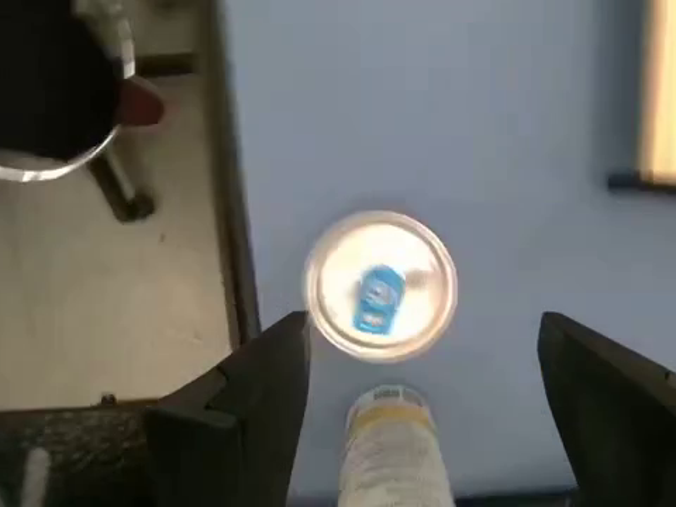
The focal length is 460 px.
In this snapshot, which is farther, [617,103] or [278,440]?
[617,103]

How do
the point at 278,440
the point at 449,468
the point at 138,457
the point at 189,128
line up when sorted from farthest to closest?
1. the point at 189,128
2. the point at 449,468
3. the point at 278,440
4. the point at 138,457

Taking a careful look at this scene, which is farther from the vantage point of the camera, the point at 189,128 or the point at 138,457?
the point at 189,128

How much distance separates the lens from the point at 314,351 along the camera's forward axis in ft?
0.982

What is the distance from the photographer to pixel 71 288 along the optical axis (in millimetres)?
1171

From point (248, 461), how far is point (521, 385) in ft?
0.878

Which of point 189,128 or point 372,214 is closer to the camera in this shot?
point 372,214

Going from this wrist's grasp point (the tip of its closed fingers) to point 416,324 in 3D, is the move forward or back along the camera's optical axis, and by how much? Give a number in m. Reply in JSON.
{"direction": "forward", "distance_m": 0.183}

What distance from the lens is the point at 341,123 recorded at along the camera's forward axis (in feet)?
0.898

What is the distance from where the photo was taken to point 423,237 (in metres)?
0.282

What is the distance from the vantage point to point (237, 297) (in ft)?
0.976

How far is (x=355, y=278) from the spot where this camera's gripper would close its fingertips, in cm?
18.0

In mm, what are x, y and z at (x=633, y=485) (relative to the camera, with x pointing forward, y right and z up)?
(67, 46, -37)

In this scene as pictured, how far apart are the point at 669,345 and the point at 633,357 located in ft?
0.904

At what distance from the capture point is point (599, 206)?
10.71 inches

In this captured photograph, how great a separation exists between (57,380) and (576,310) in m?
1.279

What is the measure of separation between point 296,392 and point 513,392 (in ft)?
0.808

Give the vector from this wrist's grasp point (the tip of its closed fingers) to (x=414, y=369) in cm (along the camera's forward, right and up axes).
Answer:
(18.9, 2.8, -5.7)

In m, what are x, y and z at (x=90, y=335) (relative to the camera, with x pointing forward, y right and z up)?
(1.184, -0.596, -0.201)

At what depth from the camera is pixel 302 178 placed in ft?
0.921

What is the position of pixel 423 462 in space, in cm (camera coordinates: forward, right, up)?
(23.1, 4.4, -10.7)

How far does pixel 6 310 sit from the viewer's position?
1193 millimetres

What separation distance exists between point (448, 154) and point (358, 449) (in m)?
0.178

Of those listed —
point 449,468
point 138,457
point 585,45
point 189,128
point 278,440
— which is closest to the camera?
point 138,457

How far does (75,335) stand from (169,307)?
24.4 centimetres

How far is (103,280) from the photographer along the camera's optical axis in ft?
3.814

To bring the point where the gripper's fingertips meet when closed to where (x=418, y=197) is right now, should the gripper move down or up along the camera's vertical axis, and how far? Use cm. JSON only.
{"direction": "up", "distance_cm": 5.3}
